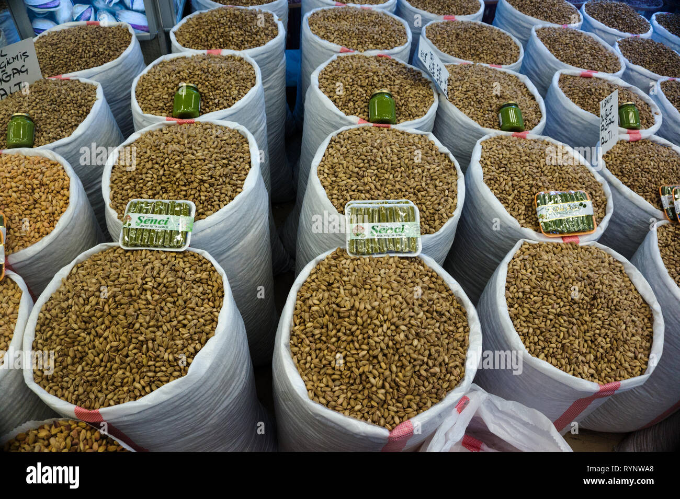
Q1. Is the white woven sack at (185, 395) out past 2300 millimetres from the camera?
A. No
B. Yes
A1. A. No

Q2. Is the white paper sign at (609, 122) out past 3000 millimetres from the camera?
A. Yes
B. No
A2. B. No

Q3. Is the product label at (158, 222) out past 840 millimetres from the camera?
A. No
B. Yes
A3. B. Yes

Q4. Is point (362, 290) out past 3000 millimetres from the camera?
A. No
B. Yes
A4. A. No

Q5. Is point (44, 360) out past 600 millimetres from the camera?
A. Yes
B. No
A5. A. Yes

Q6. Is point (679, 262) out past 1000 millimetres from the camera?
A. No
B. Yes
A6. B. Yes

